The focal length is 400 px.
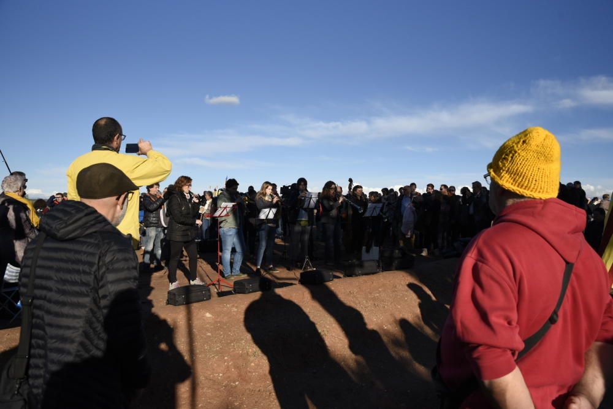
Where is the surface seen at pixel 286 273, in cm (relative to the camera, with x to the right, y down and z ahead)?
(-51, 175, 1023)

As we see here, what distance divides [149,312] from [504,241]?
5.37 metres

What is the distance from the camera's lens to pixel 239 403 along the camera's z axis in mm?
4746

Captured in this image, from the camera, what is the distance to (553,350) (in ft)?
5.02

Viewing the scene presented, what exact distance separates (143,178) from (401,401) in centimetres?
393

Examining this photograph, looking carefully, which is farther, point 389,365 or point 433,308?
point 433,308

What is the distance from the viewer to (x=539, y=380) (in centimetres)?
151

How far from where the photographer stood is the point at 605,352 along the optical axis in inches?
65.6

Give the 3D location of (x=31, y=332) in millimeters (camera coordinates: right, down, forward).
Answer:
(-1362, 631, 1989)

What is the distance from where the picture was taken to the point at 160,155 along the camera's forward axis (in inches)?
139

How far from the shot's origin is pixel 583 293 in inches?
61.9

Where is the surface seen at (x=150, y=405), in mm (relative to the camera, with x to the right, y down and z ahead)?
(-1755, 2262, 4520)

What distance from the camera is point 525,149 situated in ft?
5.18

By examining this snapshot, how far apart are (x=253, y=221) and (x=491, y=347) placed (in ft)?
29.0

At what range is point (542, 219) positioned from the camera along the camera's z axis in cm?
151

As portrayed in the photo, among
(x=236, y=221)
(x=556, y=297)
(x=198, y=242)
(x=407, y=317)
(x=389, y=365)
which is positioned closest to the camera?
(x=556, y=297)

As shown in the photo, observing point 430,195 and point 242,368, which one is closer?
point 242,368

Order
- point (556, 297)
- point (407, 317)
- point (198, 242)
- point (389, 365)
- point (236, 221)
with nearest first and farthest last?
point (556, 297)
point (389, 365)
point (407, 317)
point (236, 221)
point (198, 242)

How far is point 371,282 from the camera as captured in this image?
7.70 m

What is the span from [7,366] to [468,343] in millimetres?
2186

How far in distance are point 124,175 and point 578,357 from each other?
2.26 meters

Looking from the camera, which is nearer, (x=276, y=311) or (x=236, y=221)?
(x=276, y=311)

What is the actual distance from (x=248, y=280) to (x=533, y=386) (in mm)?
5744
